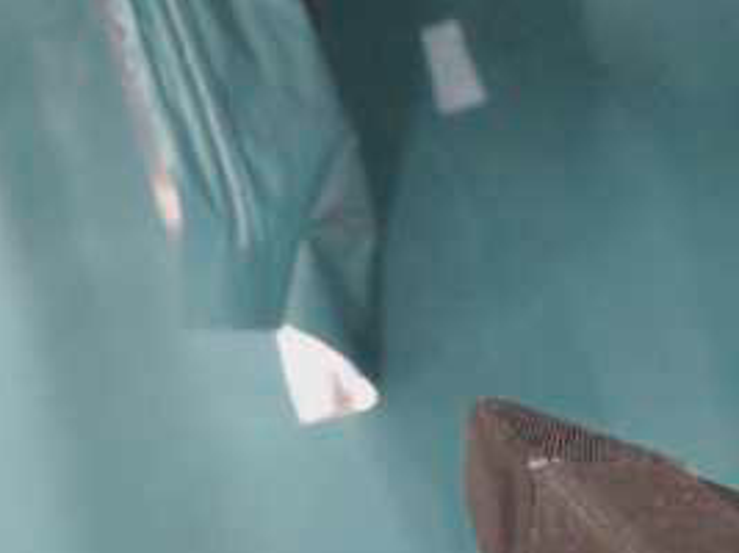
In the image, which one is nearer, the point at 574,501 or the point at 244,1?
the point at 574,501

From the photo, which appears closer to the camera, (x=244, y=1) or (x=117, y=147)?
(x=244, y=1)

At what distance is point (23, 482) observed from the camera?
1.185 feet

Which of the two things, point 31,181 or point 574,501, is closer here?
point 574,501

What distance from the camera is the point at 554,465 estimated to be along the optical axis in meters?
0.132

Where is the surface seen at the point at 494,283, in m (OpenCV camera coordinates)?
(0.025, 0.001, 0.366)

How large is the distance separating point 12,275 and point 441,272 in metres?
0.088

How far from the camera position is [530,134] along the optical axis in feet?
1.221

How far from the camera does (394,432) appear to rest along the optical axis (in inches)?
14.20

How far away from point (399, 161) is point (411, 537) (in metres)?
0.077

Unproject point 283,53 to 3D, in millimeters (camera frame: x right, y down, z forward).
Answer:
(-10, -27, 216)

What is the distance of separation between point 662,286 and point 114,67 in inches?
4.77

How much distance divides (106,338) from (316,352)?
4.3cm

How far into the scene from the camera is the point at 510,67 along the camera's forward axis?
375 mm

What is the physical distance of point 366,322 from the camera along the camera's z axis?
0.365 metres

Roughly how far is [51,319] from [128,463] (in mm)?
34

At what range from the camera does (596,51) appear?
0.375 m

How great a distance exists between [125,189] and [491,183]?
7.5cm

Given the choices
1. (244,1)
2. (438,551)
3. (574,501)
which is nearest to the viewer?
(574,501)

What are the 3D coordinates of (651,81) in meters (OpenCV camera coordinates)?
(0.057, -0.039, 0.373)

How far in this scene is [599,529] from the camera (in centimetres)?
12.1

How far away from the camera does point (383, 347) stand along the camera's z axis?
36.4 centimetres

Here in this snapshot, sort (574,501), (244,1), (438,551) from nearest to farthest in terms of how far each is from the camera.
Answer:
(574,501) → (244,1) → (438,551)
